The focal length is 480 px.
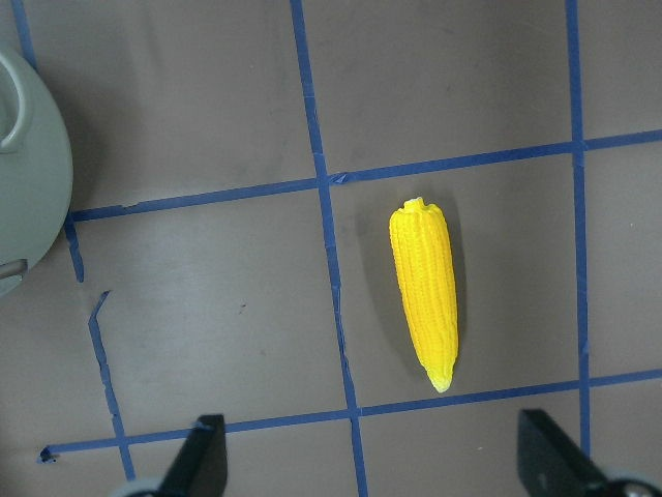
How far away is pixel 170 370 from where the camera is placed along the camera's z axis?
19.08 inches

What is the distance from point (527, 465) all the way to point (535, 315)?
0.362m

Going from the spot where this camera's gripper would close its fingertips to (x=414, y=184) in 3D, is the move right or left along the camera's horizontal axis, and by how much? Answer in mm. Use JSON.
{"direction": "right", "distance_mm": 64}

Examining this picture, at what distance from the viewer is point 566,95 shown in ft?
1.407

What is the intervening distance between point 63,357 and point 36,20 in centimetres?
31.6

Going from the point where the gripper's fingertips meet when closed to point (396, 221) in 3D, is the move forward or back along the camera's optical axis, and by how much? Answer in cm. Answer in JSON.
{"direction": "forward", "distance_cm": 26.2}

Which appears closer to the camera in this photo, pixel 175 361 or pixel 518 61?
pixel 518 61

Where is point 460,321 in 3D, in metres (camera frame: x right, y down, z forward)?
(0.127, 0.070, 0.473)

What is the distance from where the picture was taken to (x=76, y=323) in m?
0.475

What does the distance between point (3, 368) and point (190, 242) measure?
0.238 metres

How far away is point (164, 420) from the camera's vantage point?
1.628 ft

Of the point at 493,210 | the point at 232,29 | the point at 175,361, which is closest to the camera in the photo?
the point at 232,29

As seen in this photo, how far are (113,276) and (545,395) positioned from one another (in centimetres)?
44.7

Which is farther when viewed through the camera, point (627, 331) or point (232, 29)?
point (627, 331)

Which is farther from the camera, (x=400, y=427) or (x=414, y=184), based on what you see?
(x=400, y=427)

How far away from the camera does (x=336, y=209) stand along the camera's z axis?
45.1cm

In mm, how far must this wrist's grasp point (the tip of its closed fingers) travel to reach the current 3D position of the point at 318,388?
339

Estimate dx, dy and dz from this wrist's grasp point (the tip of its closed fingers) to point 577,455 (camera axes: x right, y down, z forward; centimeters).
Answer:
(4.8, -0.8, -4.4)

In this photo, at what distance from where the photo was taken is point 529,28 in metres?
0.418

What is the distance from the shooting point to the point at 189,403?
492 millimetres

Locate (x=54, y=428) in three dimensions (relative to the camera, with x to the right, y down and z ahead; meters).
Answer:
(-0.290, 0.185, 0.498)

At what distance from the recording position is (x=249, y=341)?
18.82 inches

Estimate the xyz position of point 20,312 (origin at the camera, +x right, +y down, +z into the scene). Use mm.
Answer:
(-309, 61, 473)

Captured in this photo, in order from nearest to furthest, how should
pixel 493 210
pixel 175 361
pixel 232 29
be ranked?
pixel 232 29 → pixel 493 210 → pixel 175 361

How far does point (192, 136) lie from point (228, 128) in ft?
0.108

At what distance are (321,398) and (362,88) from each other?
0.304 metres

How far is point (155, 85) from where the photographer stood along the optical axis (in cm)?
42.8
